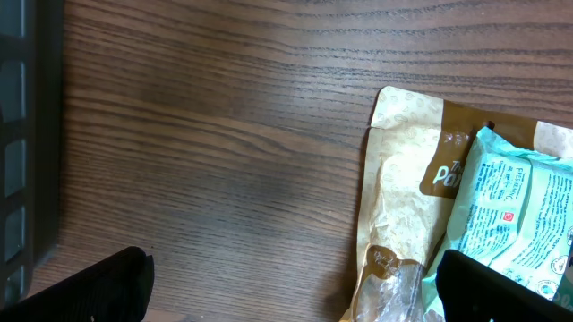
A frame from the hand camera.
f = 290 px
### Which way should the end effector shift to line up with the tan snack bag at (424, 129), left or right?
My answer: right.

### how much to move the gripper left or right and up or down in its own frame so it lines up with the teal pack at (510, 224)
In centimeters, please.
It's 13.6 cm to the right and 3.9 cm down.

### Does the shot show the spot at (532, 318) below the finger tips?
Yes.

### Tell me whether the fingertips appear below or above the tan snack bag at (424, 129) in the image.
The fingertips appear below the tan snack bag at (424, 129) in the image.

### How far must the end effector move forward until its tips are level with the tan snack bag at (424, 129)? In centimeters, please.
Close to 10.7 cm.

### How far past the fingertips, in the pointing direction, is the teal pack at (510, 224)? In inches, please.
Around 2.7 in to go.

